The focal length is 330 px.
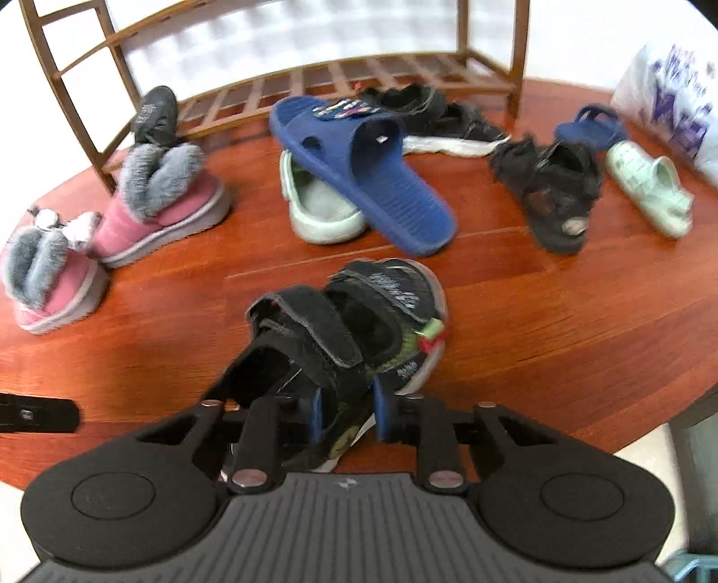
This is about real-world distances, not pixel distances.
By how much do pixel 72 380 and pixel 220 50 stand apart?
2.007ft

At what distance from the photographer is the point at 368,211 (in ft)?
0.876

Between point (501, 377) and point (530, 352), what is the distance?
32mm

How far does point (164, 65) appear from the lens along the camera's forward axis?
465mm

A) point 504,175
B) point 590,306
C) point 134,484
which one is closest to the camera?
point 134,484

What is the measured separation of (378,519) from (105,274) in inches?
16.07

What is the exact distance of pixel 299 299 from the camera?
14.3 cm

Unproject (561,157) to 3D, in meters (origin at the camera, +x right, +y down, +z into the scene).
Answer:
(0.192, -0.130, 0.237)

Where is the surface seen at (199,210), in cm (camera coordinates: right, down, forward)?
(-16.1, -9.7, 32.3)

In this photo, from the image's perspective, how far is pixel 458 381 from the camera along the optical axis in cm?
21.9

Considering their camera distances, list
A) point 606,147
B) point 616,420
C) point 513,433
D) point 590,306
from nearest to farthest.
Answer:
point 513,433
point 616,420
point 590,306
point 606,147

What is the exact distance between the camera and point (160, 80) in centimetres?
48.9

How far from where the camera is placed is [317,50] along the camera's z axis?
513 millimetres

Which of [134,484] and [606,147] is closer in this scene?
[134,484]

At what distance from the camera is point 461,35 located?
1.601ft

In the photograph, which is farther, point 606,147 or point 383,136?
point 606,147

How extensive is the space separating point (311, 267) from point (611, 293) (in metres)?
0.286

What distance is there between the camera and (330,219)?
28.5 cm

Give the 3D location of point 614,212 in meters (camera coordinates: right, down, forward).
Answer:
(0.323, -0.108, 0.300)

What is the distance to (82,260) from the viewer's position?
0.929 feet

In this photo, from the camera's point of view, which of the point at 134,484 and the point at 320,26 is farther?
the point at 320,26

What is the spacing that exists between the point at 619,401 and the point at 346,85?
52.8 cm

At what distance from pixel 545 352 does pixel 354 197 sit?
19.6cm
